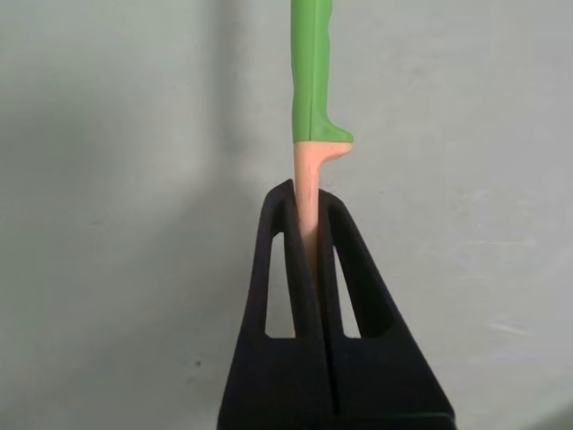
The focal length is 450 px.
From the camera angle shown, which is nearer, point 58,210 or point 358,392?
point 358,392

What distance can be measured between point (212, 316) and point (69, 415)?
0.067m

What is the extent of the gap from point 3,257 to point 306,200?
122mm

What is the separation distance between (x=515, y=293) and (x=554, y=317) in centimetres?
1.7

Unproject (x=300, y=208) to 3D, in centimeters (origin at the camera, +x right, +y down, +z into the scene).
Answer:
(0.4, -0.2, 13.2)

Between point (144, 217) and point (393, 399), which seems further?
point (144, 217)

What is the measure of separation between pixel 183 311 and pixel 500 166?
12.9cm

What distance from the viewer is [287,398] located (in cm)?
8.1

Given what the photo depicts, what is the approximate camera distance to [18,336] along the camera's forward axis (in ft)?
0.545

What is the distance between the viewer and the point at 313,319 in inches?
3.89

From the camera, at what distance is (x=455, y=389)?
0.168m

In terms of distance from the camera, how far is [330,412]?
0.079 meters

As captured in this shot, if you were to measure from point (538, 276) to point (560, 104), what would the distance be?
0.063 m

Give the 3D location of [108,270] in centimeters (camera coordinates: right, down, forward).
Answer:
(-6.7, 2.1, 16.7)

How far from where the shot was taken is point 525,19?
0.550 feet

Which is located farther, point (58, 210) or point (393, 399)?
point (58, 210)

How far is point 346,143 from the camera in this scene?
0.445 ft

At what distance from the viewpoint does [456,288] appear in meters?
0.167

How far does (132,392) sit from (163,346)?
21mm

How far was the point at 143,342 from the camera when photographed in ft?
0.546

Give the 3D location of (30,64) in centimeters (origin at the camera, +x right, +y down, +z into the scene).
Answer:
(-9.8, -5.8, 16.6)
